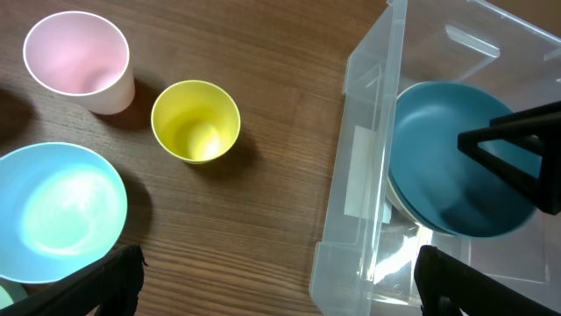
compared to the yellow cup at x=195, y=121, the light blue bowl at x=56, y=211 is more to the left in this shot.
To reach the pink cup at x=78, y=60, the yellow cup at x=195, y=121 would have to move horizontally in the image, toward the left.
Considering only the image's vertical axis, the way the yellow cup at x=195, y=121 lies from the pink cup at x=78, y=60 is down.
